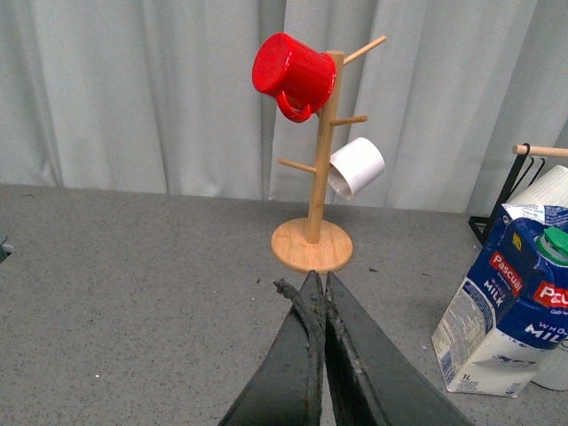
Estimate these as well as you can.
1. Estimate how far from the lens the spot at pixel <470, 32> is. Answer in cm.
53.0
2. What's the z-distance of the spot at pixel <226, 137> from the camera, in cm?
62.7
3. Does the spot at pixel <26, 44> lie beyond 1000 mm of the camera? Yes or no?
no
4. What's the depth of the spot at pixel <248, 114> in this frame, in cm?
60.2
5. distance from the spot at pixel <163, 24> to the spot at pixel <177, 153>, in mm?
212
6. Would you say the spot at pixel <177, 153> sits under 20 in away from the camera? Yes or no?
no
